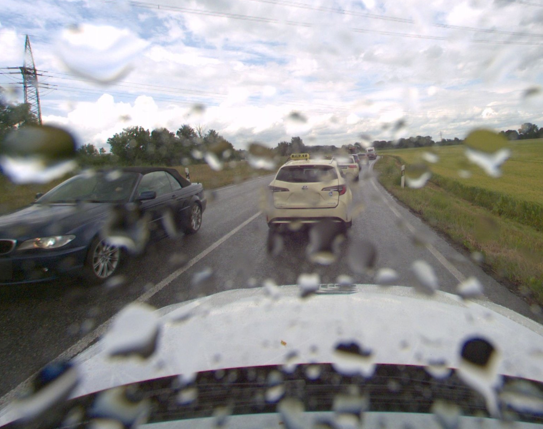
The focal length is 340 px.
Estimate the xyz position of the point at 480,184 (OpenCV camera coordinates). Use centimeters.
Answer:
(1035, -133, 1561)

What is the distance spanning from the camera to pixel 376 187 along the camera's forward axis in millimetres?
14862

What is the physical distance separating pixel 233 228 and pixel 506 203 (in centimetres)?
1009

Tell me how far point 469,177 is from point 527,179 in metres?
3.39

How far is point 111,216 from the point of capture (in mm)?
5207

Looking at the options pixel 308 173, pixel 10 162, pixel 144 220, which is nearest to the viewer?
pixel 144 220

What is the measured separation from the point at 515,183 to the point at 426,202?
1076 centimetres

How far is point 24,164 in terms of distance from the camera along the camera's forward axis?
186 ft

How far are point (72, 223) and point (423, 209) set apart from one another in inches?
297

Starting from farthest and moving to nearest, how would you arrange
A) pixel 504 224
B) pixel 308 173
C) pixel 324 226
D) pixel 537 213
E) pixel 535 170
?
pixel 535 170 > pixel 537 213 > pixel 504 224 > pixel 308 173 > pixel 324 226

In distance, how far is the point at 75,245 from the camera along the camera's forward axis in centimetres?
503

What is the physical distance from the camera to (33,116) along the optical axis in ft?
168

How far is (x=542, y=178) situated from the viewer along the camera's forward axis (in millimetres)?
17446

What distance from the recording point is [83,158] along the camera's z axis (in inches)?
2714

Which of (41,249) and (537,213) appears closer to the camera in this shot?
(41,249)

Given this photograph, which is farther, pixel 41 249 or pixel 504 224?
pixel 504 224

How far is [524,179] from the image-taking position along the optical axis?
1775 cm

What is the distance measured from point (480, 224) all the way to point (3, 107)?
191ft

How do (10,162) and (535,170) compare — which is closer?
(535,170)

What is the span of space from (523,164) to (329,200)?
33.5m

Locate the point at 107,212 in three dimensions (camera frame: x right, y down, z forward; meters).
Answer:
(-2.17, -0.08, 5.16)

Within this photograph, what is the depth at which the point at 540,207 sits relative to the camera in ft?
31.2

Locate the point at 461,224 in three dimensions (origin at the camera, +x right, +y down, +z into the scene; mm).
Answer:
(3762, 220, 6445)
